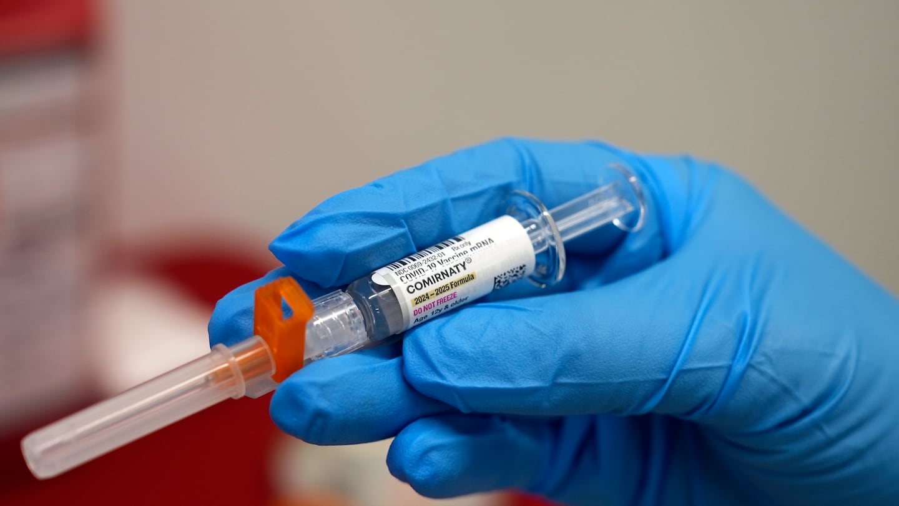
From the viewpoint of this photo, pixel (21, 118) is twenty-six centimetres away.
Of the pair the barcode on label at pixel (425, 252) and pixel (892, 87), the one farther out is pixel (892, 87).
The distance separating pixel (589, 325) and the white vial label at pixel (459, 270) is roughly three centimetres.
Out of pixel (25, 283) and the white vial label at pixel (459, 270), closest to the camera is the white vial label at pixel (459, 270).
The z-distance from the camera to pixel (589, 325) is twenty-one centimetres.
